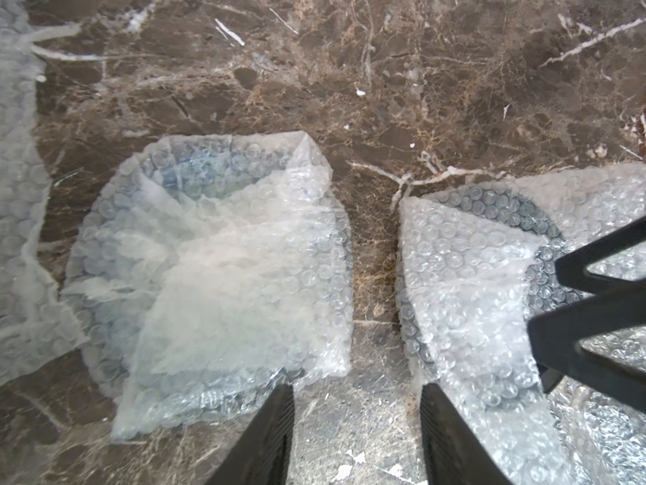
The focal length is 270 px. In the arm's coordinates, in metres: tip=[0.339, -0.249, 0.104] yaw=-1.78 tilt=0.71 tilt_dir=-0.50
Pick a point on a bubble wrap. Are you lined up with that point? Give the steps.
Bubble wrap: pixel (221, 262)
Where the gripper would land if lowered vertically: (330, 365)
Offset right in the picture ~ -0.059 m
Offset up in the picture ~ 0.050 m
Picture right, in the arm's axes = (cos(yaw), sin(yaw)) = (cos(-1.78), sin(-1.78)) = (-0.208, -0.978)
Picture up, in the arm's axes = (-sin(yaw), cos(yaw)) = (0.978, -0.208)
Move = offset right * picture right + offset up * picture up = -0.059 * (-0.208, -0.978) + 0.050 * (0.978, -0.208) = (0.061, 0.047) m
Target = tip + move = (0.339, -0.249) + (0.061, 0.047) = (0.400, -0.202) m
Distance to move = sqrt(0.061**2 + 0.047**2) = 0.077 m
Lined up (within 0.02 m)? 0.077 >= 0.02, so no
